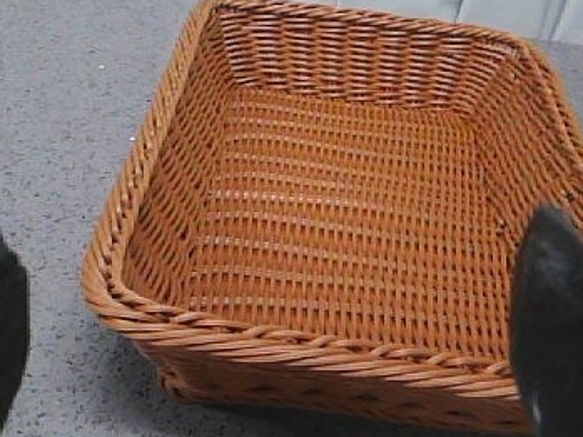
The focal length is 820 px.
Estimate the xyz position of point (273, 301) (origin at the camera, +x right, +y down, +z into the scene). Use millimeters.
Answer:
(-9, 39, 403)

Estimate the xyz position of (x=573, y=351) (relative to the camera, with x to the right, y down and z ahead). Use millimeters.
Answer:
(32, 15, 96)

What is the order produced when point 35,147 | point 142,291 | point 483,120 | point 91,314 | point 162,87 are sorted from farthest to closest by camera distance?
point 483,120 → point 35,147 → point 162,87 → point 91,314 → point 142,291

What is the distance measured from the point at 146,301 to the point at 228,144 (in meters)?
0.223

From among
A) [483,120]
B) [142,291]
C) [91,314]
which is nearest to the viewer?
[142,291]

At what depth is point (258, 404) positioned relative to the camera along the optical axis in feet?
1.184

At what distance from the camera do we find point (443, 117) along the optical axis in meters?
0.582

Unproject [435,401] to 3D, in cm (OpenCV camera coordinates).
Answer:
(5.5, 6.9, 32.6)

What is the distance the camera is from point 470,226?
0.477 metres

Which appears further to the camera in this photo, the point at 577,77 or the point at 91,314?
the point at 577,77

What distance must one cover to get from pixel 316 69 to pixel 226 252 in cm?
19.9

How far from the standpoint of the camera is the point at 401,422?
363 mm

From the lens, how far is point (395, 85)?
0.581m

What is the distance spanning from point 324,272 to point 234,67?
20.4 cm

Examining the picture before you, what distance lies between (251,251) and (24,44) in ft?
0.967

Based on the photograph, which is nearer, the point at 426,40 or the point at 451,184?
the point at 451,184

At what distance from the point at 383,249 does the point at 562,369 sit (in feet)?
1.146

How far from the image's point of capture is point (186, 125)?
0.450m

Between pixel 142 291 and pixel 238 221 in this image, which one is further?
pixel 238 221

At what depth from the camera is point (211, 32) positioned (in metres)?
0.543

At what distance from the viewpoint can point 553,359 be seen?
0.100m

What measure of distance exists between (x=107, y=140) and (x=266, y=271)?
0.528 ft

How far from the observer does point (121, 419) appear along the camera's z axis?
35.0 centimetres
